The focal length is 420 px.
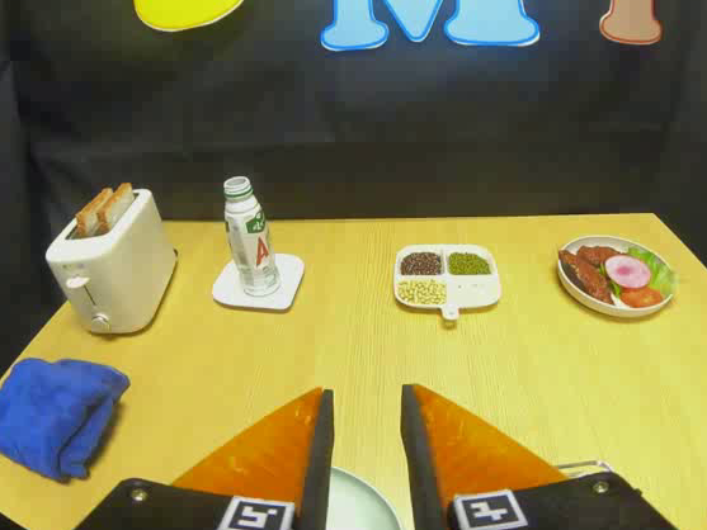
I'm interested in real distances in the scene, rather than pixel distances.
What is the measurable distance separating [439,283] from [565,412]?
0.225 meters

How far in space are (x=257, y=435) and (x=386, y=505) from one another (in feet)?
0.715

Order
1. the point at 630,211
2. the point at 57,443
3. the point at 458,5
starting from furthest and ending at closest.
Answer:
the point at 630,211 → the point at 458,5 → the point at 57,443

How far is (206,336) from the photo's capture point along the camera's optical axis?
0.441 m

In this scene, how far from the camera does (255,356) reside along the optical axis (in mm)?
416

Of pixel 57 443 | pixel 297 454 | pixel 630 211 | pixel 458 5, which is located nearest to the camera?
pixel 297 454

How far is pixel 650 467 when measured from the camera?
0.802 ft

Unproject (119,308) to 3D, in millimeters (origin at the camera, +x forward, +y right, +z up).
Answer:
(412, -260, -61)

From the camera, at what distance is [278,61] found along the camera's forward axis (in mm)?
478

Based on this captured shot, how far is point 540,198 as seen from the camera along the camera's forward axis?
0.583 meters

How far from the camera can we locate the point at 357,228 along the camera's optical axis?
0.628 metres

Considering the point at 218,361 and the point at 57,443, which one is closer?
the point at 57,443

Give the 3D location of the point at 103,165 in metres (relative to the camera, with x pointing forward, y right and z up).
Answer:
(0.591, -0.423, 0.181)

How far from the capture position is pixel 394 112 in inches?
20.33

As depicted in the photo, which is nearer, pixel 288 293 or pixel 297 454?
pixel 297 454

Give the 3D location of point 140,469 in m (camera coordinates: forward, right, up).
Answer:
(0.290, -0.187, -0.212)

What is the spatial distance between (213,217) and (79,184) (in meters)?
0.273

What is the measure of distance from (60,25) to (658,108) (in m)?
0.963

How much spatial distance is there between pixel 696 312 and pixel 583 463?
29.3cm

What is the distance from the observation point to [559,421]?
313mm

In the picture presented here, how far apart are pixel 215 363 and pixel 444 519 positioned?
37.9cm

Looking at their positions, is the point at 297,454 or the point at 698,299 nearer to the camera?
the point at 297,454

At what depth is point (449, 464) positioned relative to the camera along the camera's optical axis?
0.087 metres
